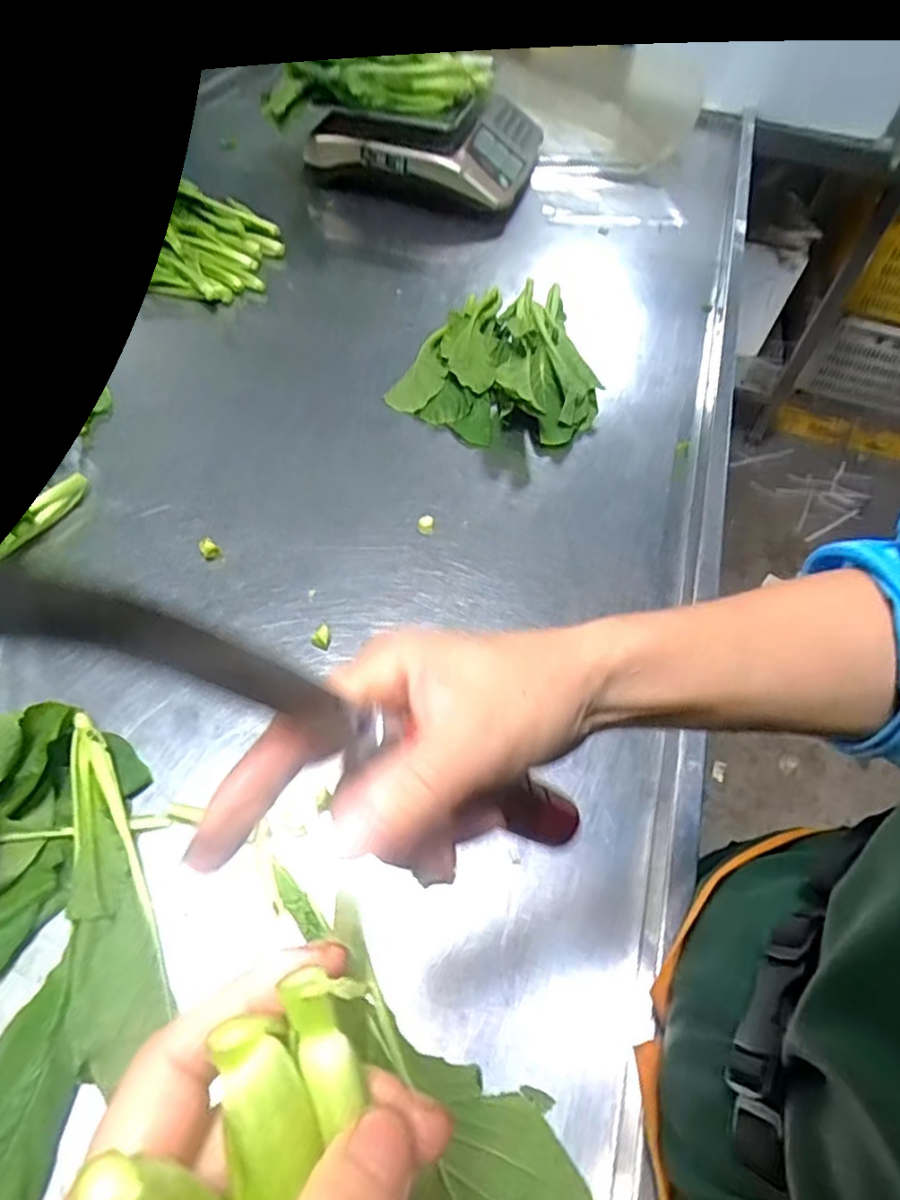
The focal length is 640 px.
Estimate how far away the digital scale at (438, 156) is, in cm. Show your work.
Endpoints: (322, 117), (535, 167)
Real size: about 38.1 cm
Size in the image = sqrt((535 - 322)^2 + (167 - 117)^2) = 219 px
Depth = focal length * real size / size in the image = 640 * 38.1 / 219 = 111.3 cm
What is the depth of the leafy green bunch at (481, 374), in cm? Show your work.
Endpoints: (391, 387), (602, 387)
Real size: about 27.0 cm
Size in the image = 602 - 391 = 211 px
Depth = focal length * real size / size in the image = 640 * 27.0 / 211 = 81.9 cm
